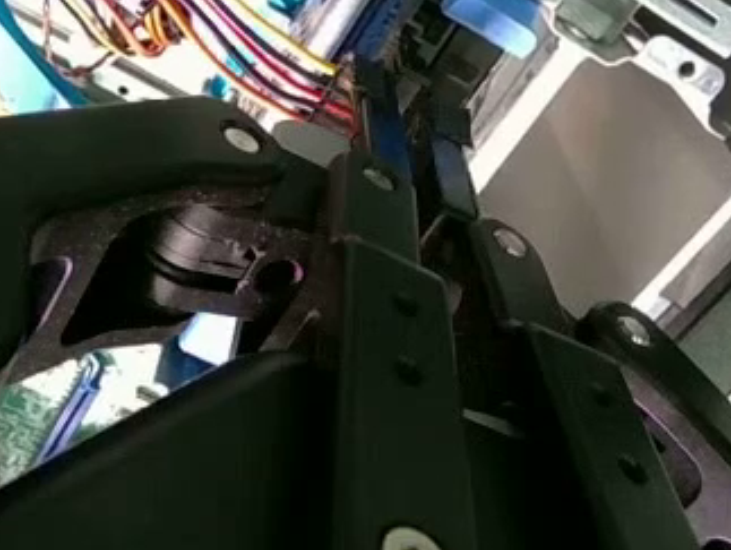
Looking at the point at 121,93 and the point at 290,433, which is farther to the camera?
the point at 121,93

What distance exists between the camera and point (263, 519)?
73 millimetres

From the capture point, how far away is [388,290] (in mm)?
94

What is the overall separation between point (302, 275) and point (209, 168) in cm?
1.9

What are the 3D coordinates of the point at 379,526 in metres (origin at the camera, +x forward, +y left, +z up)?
(0.068, -0.001, -0.018)

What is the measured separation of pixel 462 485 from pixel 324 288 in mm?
30

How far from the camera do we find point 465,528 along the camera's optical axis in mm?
71

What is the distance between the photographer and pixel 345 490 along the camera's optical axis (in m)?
0.069

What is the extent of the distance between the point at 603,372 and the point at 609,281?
134 millimetres

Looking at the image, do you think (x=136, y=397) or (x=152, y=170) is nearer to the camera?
(x=152, y=170)

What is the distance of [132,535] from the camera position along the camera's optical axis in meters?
0.067

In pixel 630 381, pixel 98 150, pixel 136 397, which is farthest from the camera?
pixel 136 397

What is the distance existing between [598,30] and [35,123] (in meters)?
0.109

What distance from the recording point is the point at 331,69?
6.53 inches

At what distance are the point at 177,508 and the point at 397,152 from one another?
2.83 inches

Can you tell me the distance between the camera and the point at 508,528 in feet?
0.278

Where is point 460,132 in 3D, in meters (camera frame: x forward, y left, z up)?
(0.156, -0.017, 0.025)

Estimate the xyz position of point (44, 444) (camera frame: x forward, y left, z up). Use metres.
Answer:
(0.405, 0.144, -0.075)

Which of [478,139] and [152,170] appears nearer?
[152,170]

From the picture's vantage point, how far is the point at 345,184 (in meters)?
0.114

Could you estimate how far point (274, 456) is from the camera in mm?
79

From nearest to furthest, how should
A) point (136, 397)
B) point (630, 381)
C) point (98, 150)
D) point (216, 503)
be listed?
point (216, 503) → point (98, 150) → point (630, 381) → point (136, 397)

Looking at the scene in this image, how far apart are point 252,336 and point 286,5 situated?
0.130 metres
